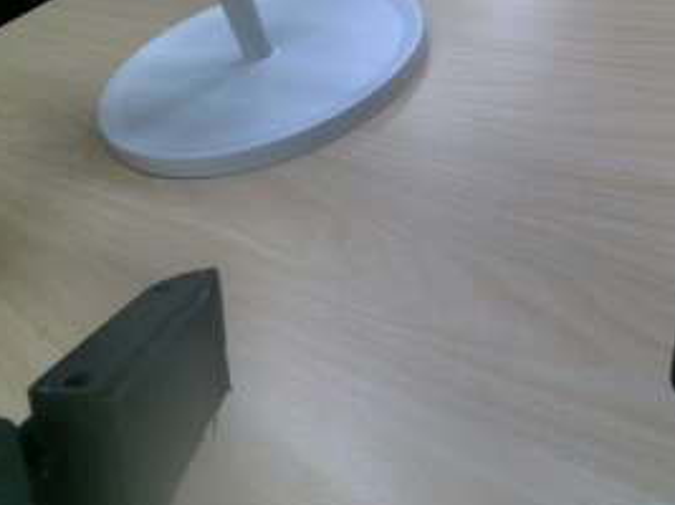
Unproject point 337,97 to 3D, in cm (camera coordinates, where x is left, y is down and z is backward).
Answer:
(-0.1, -8.0, -28.5)

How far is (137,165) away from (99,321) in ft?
0.336

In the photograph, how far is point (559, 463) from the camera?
0.146 meters

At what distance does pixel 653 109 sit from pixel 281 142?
173mm

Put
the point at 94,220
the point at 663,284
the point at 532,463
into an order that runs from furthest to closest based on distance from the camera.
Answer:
the point at 94,220 → the point at 663,284 → the point at 532,463

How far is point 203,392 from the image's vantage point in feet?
0.302

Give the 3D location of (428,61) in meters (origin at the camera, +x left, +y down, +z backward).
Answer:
(-0.052, -0.108, -0.307)

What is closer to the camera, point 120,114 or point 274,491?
point 274,491

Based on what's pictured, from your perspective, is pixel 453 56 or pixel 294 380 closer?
pixel 294 380

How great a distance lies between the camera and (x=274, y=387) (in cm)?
19.1

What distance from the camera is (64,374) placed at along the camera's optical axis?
7.0cm

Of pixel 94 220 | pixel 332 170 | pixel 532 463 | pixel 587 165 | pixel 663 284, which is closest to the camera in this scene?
pixel 532 463

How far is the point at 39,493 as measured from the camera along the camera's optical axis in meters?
0.067

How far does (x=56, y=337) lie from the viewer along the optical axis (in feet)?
0.781

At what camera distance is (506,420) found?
0.158 metres

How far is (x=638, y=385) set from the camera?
153mm

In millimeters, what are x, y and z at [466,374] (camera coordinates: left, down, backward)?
(-42, 39, -172)

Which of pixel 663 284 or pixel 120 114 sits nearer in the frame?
pixel 663 284

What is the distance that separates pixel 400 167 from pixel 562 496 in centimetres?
15.5

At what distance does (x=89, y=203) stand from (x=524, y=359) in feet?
0.773

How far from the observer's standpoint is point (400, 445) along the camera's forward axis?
163 mm

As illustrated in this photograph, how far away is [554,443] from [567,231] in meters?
0.084

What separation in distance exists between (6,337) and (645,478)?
0.248 meters
